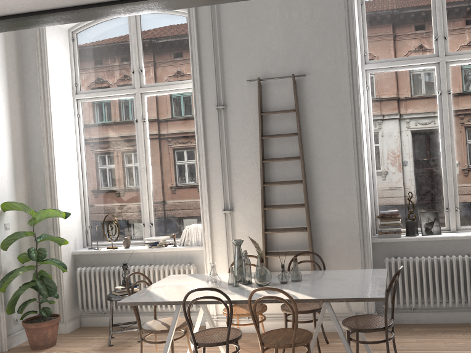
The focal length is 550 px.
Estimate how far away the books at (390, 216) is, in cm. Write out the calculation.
Edge pixels: (376, 216), (400, 216)
Real size ~ 26.4 cm
Size in the image = 400 - 376 = 24 px
Distance from the camera = focal length * real size / size in the image = 550 * 26.4 / 24 = 605.0 cm
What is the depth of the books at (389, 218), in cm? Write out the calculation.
Edge pixels: (378, 219), (401, 217)
Real size ~ 25.0 cm
Size in the image = sqrt((401 - 378)**2 + (219 - 217)**2) = 23 px
Distance from the camera = focal length * real size / size in the image = 550 * 25.0 / 23 = 597.8 cm
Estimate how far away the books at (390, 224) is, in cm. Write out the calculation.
Edge pixels: (379, 223), (401, 224)
Real size ~ 24.5 cm
Size in the image = sqrt((401 - 379)**2 + (224 - 223)**2) = 22 px
Distance from the camera = focal length * real size / size in the image = 550 * 24.5 / 22 = 612.5 cm
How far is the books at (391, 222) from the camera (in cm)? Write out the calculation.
Edge pixels: (379, 223), (401, 221)
Real size ~ 24.6 cm
Size in the image = sqrt((401 - 379)**2 + (223 - 221)**2) = 22 px
Distance from the camera = focal length * real size / size in the image = 550 * 24.6 / 22 = 615.0 cm
